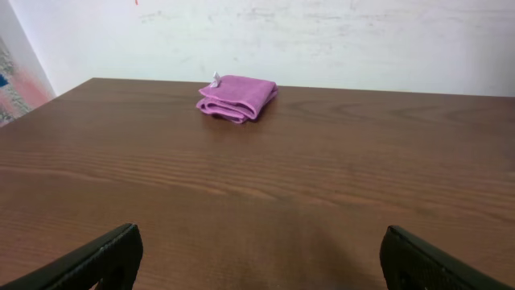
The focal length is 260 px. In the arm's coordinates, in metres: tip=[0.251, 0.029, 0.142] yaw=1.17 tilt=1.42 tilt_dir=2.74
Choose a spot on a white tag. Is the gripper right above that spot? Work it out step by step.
White tag: pixel (215, 84)
Spot straight below the gripper: below the image
Gap right in the image: about -0.087 m
Gap up in the image: about 0.419 m
Image right, in the arm's axes = (cos(yaw), sin(yaw)) = (cos(1.17), sin(1.17)) = (0.390, 0.921)
Image up, in the arm's axes = (-sin(yaw), cos(yaw)) = (-0.921, 0.390)
Move = gap right * image right + gap up * image up = -0.087 * (0.390, 0.921) + 0.419 * (-0.921, 0.390) = (-0.420, 0.083) m
New position = tip + move = (0.251, 0.029) + (-0.420, 0.083) = (-0.169, 0.112) m
Length of the move = sqrt((-0.420)^2 + 0.083^2) = 0.428 m
Lined up (within 0.02 m)? 0.428 >= 0.02, so no
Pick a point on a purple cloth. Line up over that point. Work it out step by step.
Purple cloth: pixel (235, 101)
Spot straight below the gripper: below the image
Gap right in the image: about -0.044 m
Gap up in the image: about 0.355 m
Image right, in the arm's axes = (cos(yaw), sin(yaw)) = (cos(1.17), sin(1.17)) = (0.390, 0.921)
Image up, in the arm's axes = (-sin(yaw), cos(yaw)) = (-0.921, 0.390)
Move = gap right * image right + gap up * image up = -0.044 * (0.390, 0.921) + 0.355 * (-0.921, 0.390) = (-0.344, 0.098) m
New position = tip + move = (0.251, 0.029) + (-0.344, 0.098) = (-0.093, 0.127) m
Length of the move = sqrt((-0.344)^2 + 0.098^2) = 0.358 m
Already lined up (within 0.02 m)? 0.358 >= 0.02, so no
